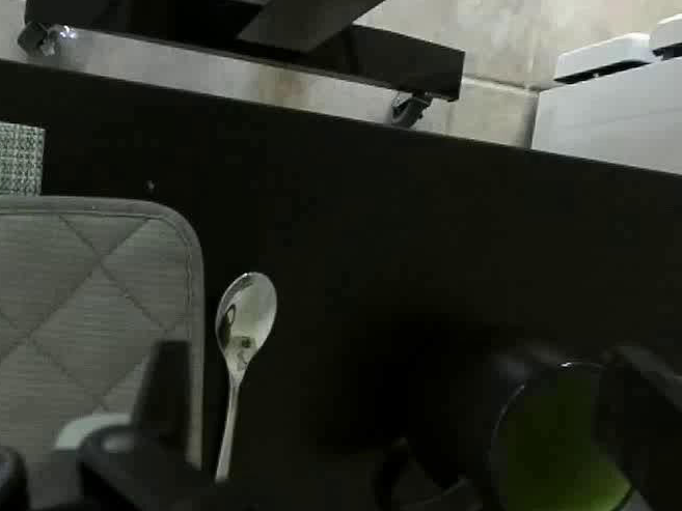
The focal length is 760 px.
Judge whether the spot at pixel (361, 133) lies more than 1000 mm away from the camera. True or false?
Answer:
False
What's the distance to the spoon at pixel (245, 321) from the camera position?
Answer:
The depth is 418 mm.
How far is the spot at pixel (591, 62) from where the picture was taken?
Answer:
Close to 1288 mm.
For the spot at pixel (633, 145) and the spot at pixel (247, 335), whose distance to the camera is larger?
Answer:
My answer is the spot at pixel (633, 145).
